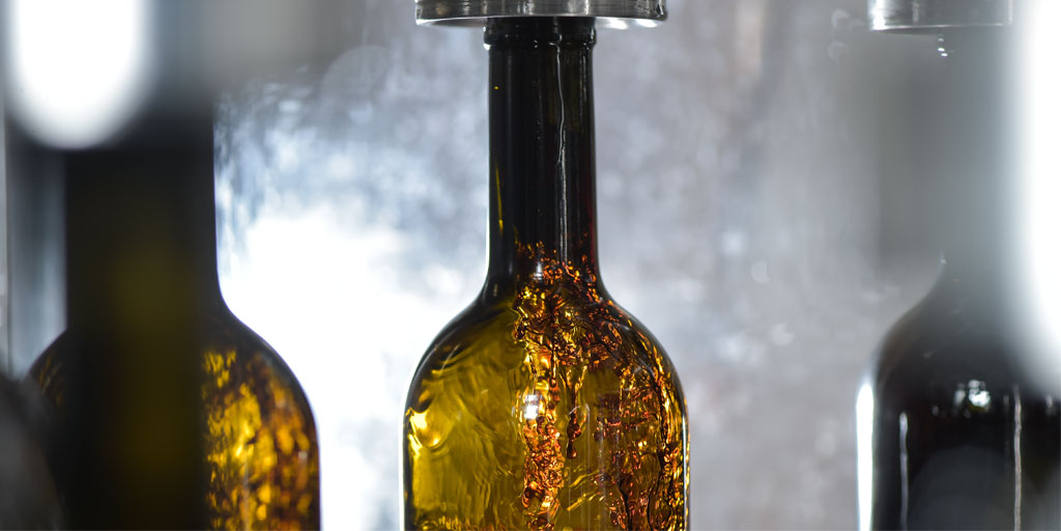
Which is nearer to us in this shot, the spot at pixel column 1034, row 335 or the bottle neck at column 541, row 148? Answer in a sentence.
=> In the comparison between the spot at pixel column 1034, row 335 and the bottle neck at column 541, row 148, the closer to the camera is the bottle neck at column 541, row 148.
Which is nearer to us in this shot, the spot at pixel column 998, row 5 or the bottle shoulder at column 542, row 340? Answer in a sentence.
=> In the comparison between the spot at pixel column 998, row 5 and the bottle shoulder at column 542, row 340, the closer to the camera is the bottle shoulder at column 542, row 340.
Which is nearer to us in this shot, the spot at pixel column 231, row 142 or the spot at pixel column 151, row 189? Answer in a sentence.
=> In the comparison between the spot at pixel column 231, row 142 and the spot at pixel column 151, row 189, the closer to the camera is the spot at pixel column 151, row 189.
What is the true 3D distance from the bottle neck at column 541, row 148 to the bottle shoulder at column 542, row 340 in cm? No need to be exact. Answer in a sentence.
=> From the bottle neck at column 541, row 148 to the bottle shoulder at column 542, row 340 it is 5 centimeters.
How far from the spot at pixel column 998, row 5 is the spot at pixel column 151, row 189 in cm? No need to be exact. Answer in a sentence.
=> The direct distance between the spot at pixel column 151, row 189 and the spot at pixel column 998, row 5 works out to 28 centimeters.
Report the point-to-point distance between the spot at pixel column 231, row 142 and the spot at pixel column 1034, row 335. Give it in cm. No need to be exact. Answer in a sentence.
=> Going straight from the spot at pixel column 231, row 142 to the spot at pixel column 1034, row 335 covers 27 centimeters.
